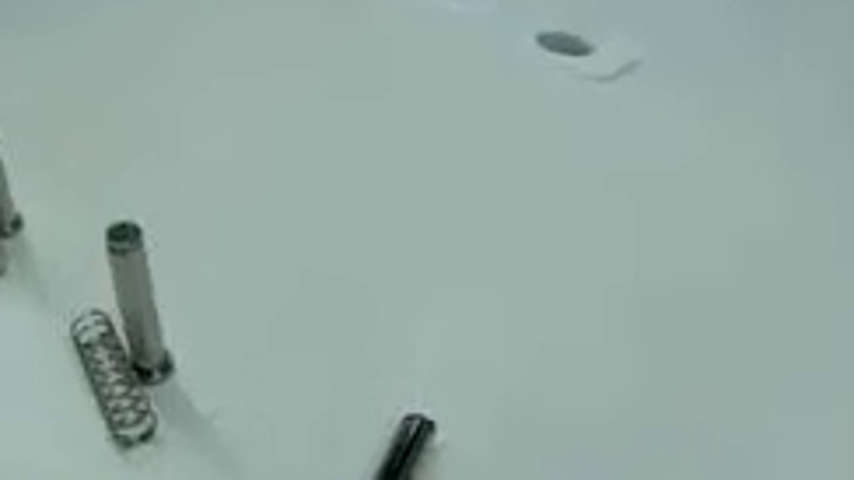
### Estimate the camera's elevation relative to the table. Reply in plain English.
The lens's height over the table is 18.8 cm.

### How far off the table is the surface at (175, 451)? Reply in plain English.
Relative to the table, the height of the surface at (175, 451) is 0.0 cm.

